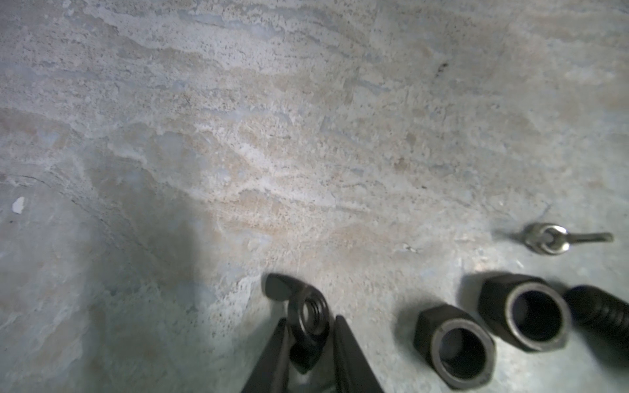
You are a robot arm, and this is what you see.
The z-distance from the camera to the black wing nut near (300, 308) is 3.5 inches.
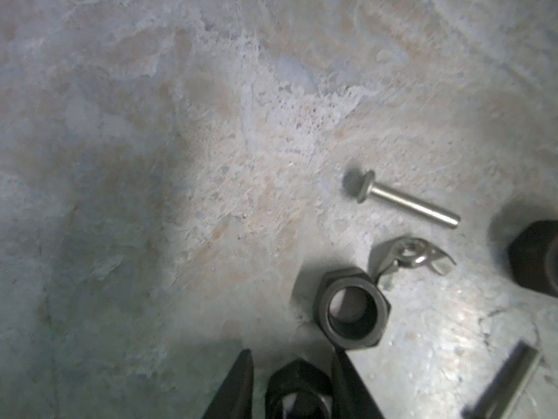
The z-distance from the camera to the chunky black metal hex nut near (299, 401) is 3.3 inches.
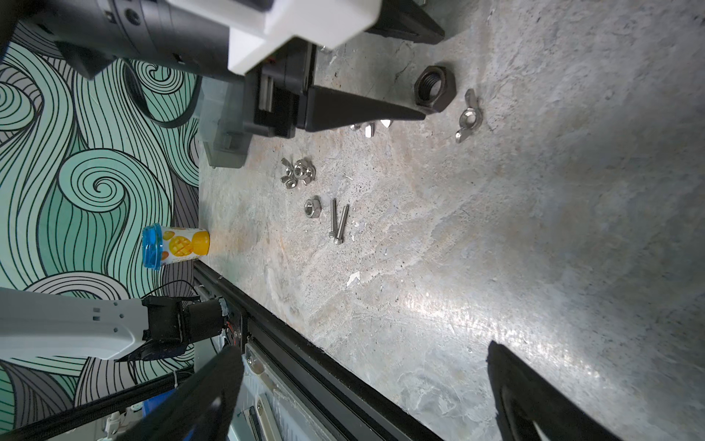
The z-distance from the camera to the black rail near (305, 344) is 11.5 inches.
